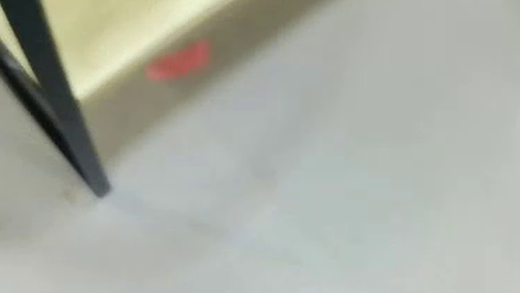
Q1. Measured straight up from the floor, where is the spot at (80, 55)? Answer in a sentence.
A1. The spot at (80, 55) is 16.1 cm above the floor.

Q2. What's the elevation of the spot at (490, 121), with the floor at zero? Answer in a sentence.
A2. Measured up from the floor, the spot at (490, 121) is at 0.0 cm.

